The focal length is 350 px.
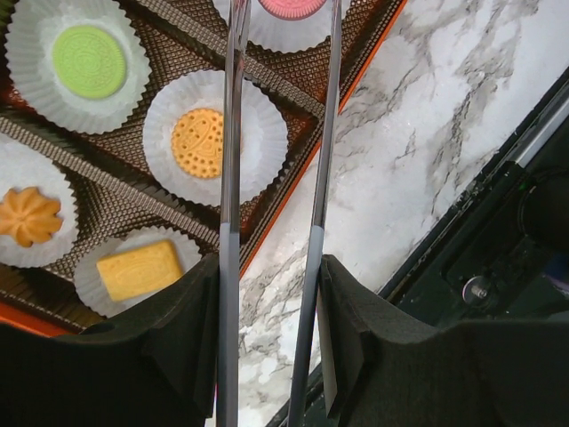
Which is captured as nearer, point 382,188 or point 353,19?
point 353,19

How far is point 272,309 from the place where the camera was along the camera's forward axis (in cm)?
29.3

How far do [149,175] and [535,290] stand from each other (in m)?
0.341

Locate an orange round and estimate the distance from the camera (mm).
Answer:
(196,142), 242 mm

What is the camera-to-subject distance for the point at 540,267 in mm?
300

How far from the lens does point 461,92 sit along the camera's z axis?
0.877ft

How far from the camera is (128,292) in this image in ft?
0.853

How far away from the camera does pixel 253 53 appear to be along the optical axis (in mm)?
237

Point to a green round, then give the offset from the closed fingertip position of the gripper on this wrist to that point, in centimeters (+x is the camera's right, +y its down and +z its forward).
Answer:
(89, 60), offset (-12.3, -12.2, 7.6)

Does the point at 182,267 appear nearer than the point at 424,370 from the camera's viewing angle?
No

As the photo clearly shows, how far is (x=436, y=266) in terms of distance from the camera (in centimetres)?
29.8

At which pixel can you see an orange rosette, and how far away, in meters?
(28, 215), 0.241 meters

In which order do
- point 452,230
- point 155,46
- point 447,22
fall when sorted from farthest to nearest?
1. point 452,230
2. point 447,22
3. point 155,46

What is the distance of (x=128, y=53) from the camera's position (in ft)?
0.753

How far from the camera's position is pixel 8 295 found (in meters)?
0.224

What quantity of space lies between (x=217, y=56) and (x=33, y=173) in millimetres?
156

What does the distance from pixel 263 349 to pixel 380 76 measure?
0.240 meters

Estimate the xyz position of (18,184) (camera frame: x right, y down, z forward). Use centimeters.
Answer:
(-19.1, -2.4, 24.4)

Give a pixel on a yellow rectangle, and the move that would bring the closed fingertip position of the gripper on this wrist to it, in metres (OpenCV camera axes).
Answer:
[138, 269], offset (-0.104, 0.020, 0.108)

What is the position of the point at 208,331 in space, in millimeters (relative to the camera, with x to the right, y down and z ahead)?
(-26, 38, 116)

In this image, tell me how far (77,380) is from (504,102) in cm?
32.2
